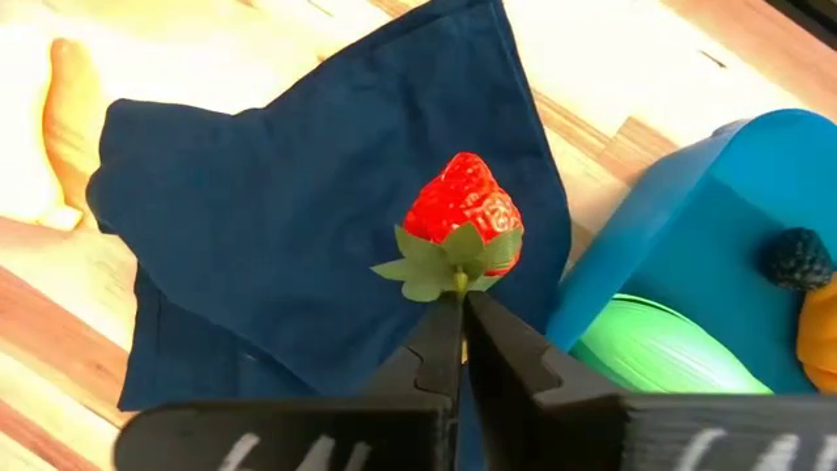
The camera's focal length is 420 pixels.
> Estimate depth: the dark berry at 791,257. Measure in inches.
The camera is 7.1 inches from the dark berry at 791,257.
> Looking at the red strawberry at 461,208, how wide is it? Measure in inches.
It measures about 1.6 inches.
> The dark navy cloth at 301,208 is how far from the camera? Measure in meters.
The camera is 0.183 meters from the dark navy cloth at 301,208.
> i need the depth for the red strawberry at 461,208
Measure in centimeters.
Estimated at 10.7 centimeters.
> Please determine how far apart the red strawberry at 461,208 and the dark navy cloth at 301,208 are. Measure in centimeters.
roughly 9.9 centimeters
